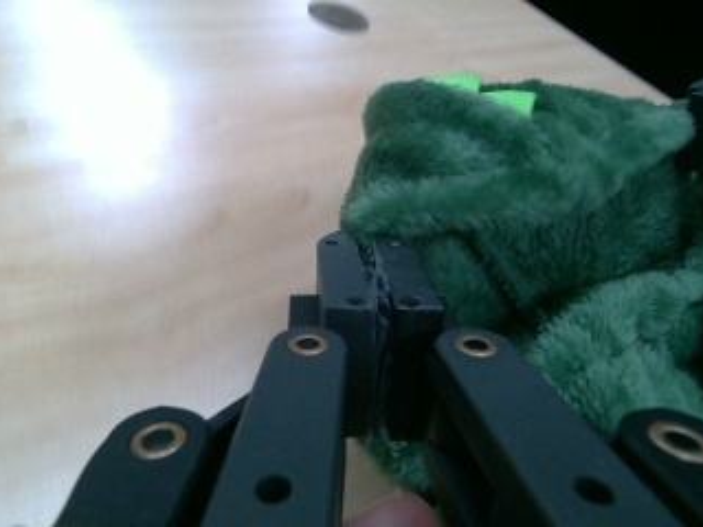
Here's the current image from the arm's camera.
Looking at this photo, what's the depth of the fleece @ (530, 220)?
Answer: 13.2 centimeters
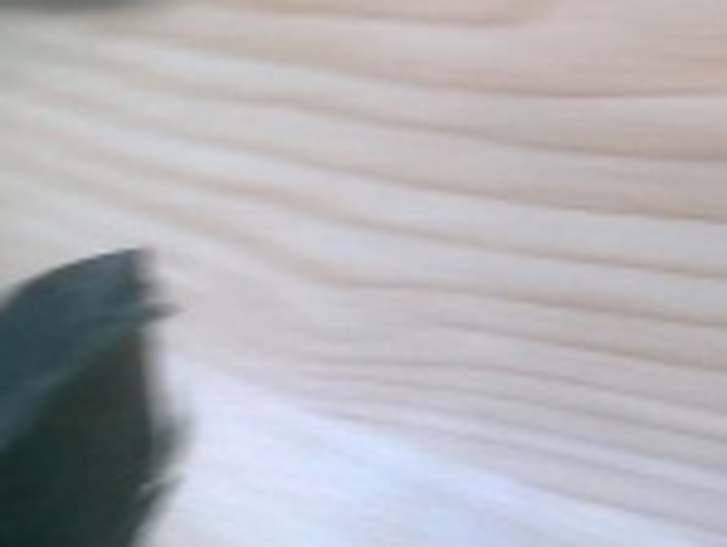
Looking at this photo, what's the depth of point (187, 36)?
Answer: 19.4 centimeters
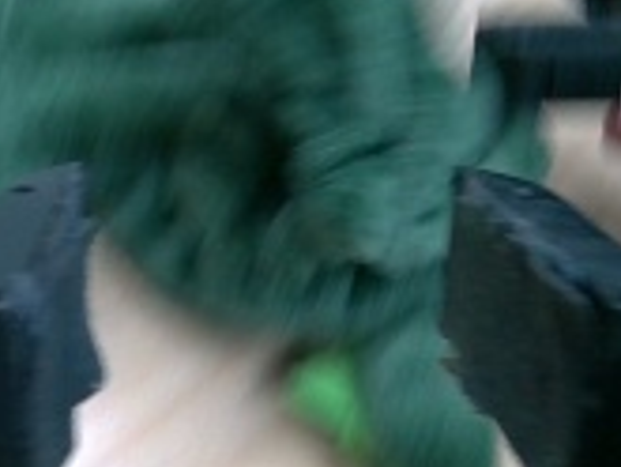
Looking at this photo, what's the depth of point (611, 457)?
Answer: 8.1 centimeters
